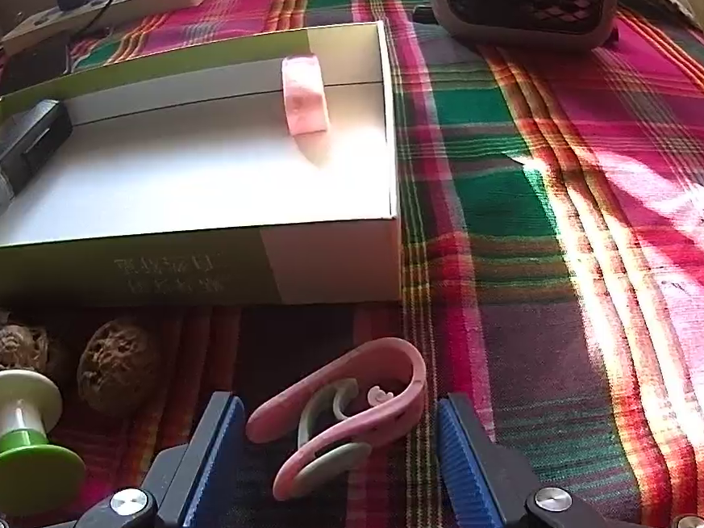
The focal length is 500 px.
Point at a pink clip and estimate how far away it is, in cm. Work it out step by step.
Position in the image: (389, 359)
Edges: (316, 370), (365, 457)
Span in the image = sqrt((365 - 316)**2 + (457 - 370)**2) = 100 px
Actual span ~ 2.5 cm
Distance from the camera = focal length * actual span / span in the image = 500 * 2.5 / 100 = 12.5 cm
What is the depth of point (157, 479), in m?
0.083
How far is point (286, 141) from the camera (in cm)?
22.1
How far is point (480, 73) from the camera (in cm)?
25.2
